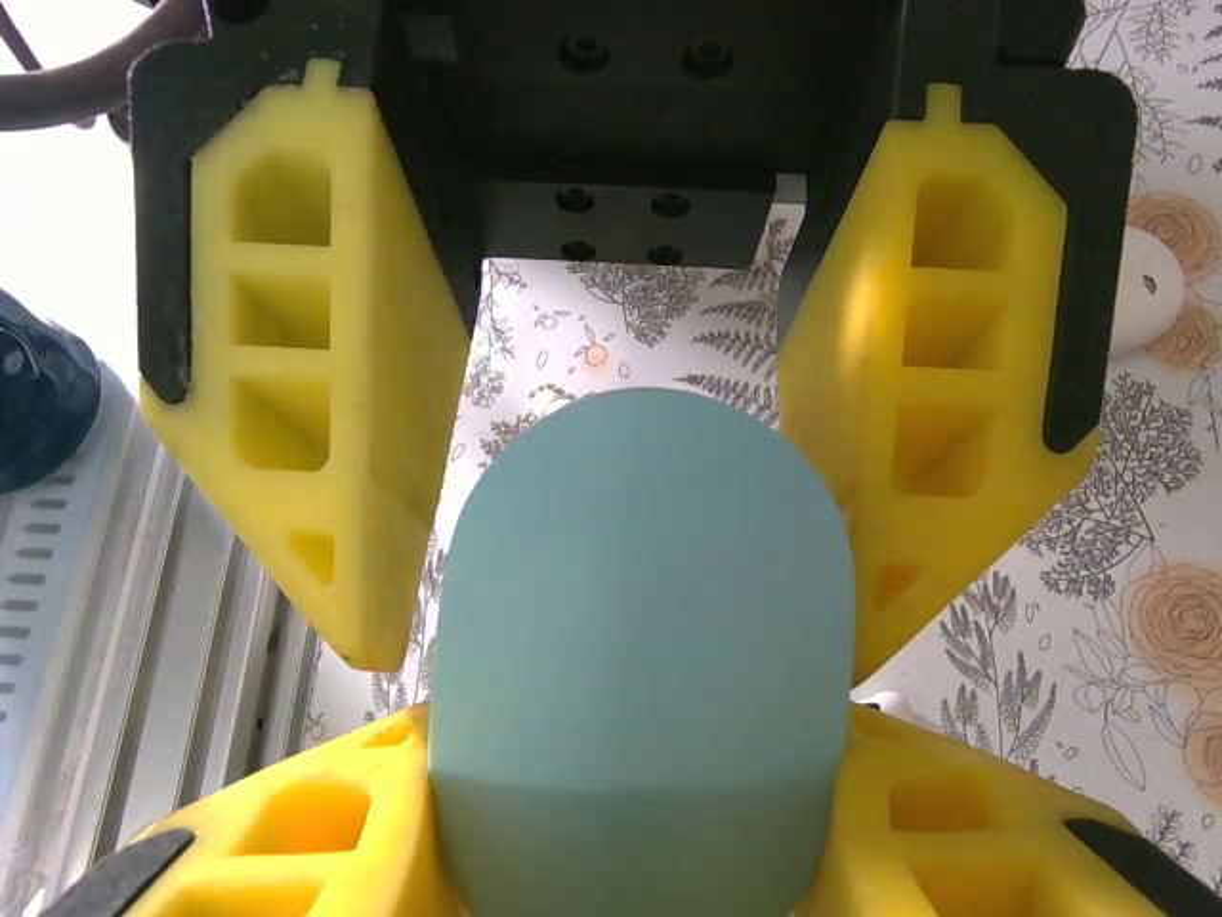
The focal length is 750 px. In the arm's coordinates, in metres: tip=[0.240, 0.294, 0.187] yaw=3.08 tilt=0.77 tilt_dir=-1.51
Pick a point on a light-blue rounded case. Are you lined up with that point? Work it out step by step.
Light-blue rounded case: at (640, 612)
Spot straight below the gripper: (682, 718)
Error right in the picture ≈ 0.004 m
Error up in the picture ≈ 0.013 m
Picture right, in the arm's axes = (cos(yaw), sin(yaw)) = (cos(3.08), sin(3.08)) = (-0.998, 0.062)
Picture up, in the arm's axes = (-sin(yaw), cos(yaw)) = (-0.062, -0.998)
Move = error right * picture right + error up * picture up = 0.004 * (-0.998, 0.062) + 0.013 * (-0.062, -0.998) = (-0.005, -0.013) m
New position = tip + move = (0.240, 0.294) + (-0.005, -0.013) = (0.235, 0.281) m
Length of the move = sqrt((-0.005)^2 + (-0.013)^2) = 0.014 m
Lined up (within 0.02 m)? 0.014 < 0.02, so yes
